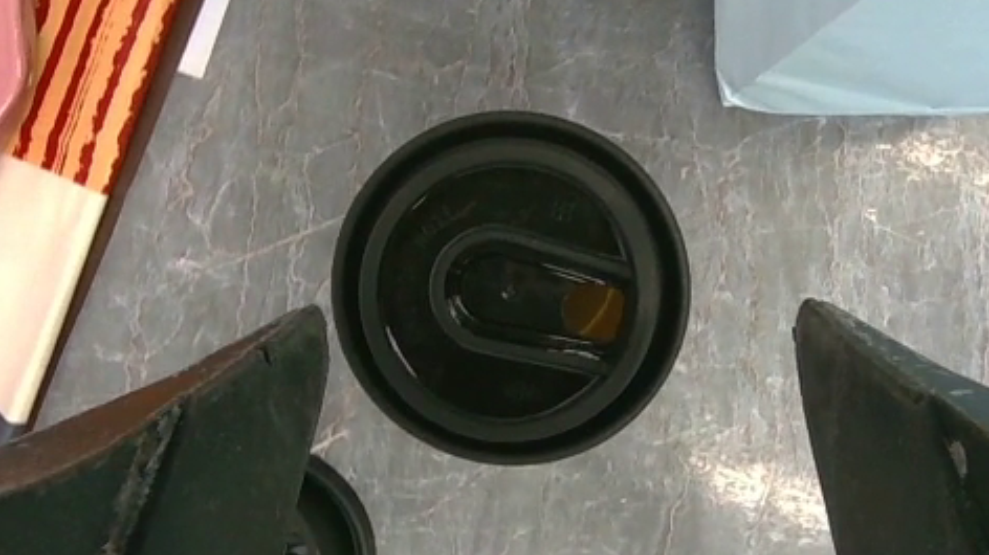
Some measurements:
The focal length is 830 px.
- the lid at (x=512, y=260) width across (metres): 0.087
- the lid at (x=512, y=260) z-depth (metres): 0.197
